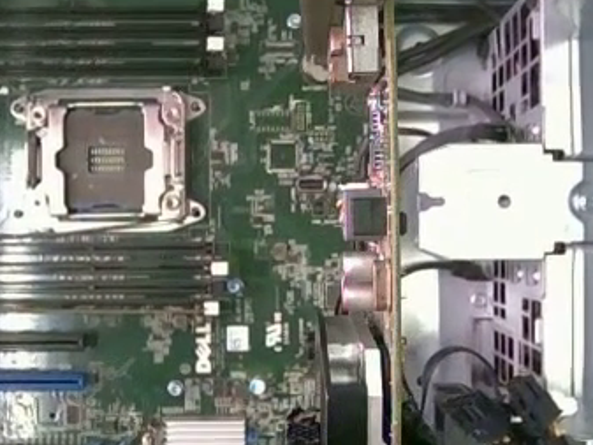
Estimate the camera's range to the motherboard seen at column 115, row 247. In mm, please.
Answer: Around 368 millimetres.
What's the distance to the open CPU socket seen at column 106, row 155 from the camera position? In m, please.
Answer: Around 0.370 metres.
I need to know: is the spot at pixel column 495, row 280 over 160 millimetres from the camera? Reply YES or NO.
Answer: YES.
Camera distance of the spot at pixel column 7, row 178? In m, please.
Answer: Around 0.373 metres.
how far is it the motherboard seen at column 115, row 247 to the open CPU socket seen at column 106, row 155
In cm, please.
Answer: Around 4.9 centimetres.
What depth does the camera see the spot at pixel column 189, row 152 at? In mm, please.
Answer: Around 372 millimetres.
